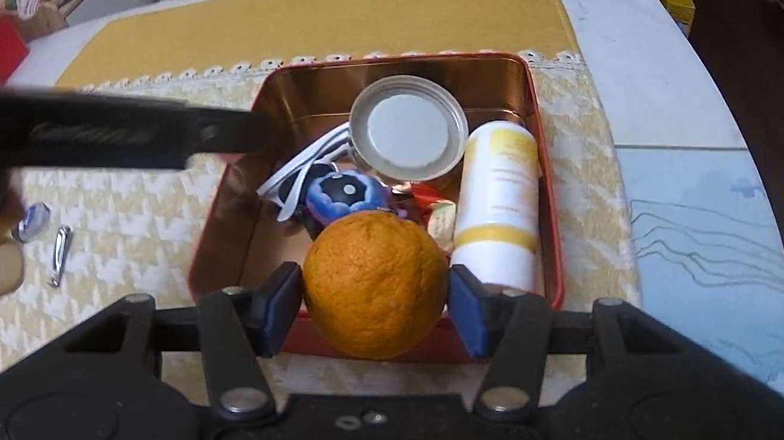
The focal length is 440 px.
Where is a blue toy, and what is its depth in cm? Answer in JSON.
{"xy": [347, 197], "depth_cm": 23.5}
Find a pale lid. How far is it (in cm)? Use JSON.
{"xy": [408, 128], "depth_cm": 28.1}
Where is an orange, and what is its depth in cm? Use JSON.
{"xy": [375, 285], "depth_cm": 12.2}
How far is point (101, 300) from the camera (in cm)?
28.1
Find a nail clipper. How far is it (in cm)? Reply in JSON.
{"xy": [60, 257], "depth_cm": 31.1}
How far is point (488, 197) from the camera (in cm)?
22.3
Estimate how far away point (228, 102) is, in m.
0.40
